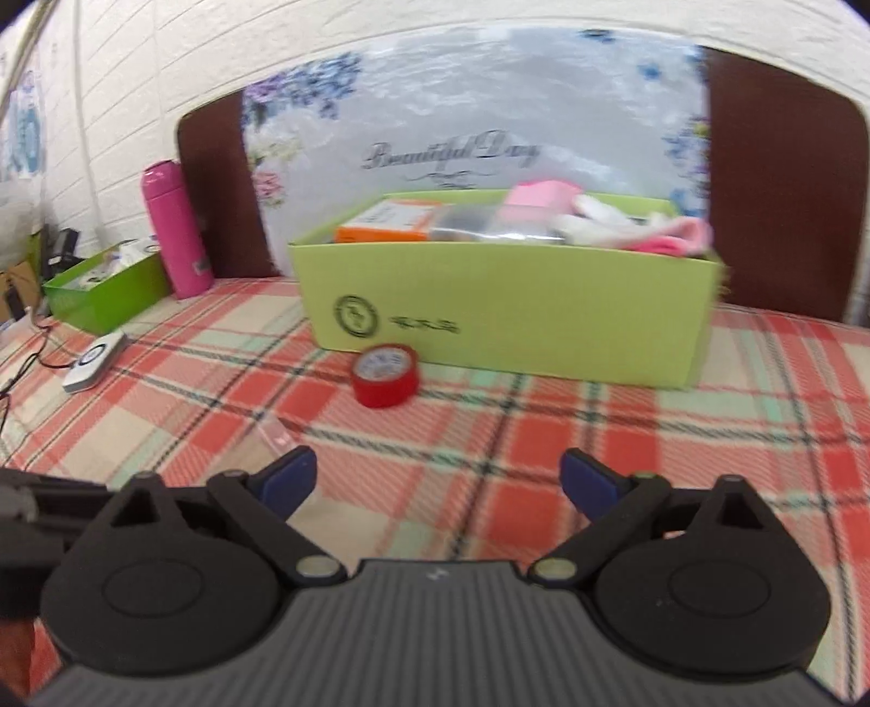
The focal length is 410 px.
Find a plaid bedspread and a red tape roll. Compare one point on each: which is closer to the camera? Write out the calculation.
Plaid bedspread: pixel (451, 472), depth ~ 20.1 cm
Red tape roll: pixel (385, 376), depth ~ 24.3 cm
Depths: 20.1 < 24.3
Answer: plaid bedspread
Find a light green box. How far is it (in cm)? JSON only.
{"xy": [602, 315], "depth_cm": 21.7}
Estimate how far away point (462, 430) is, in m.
0.23
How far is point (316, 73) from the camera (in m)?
0.34
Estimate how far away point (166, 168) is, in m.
0.41
